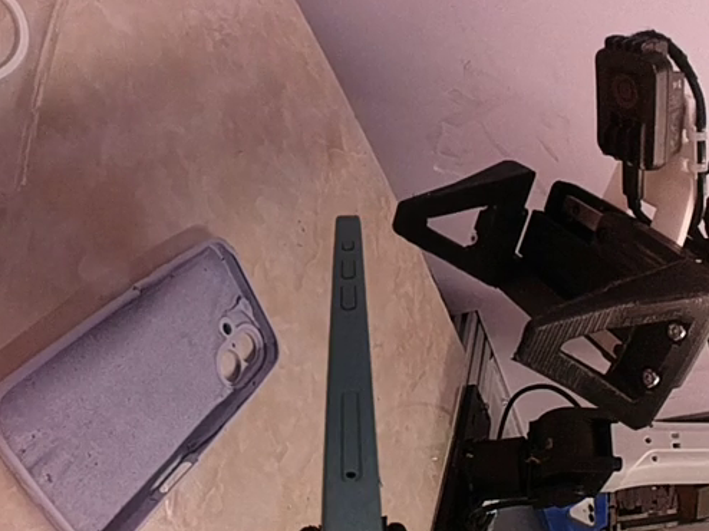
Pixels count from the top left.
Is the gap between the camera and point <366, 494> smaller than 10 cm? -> Yes
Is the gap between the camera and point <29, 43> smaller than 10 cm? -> No
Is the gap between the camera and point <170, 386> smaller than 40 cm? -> Yes
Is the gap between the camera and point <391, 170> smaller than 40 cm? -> No
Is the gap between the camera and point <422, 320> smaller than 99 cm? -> Yes
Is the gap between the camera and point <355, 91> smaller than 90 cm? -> Yes
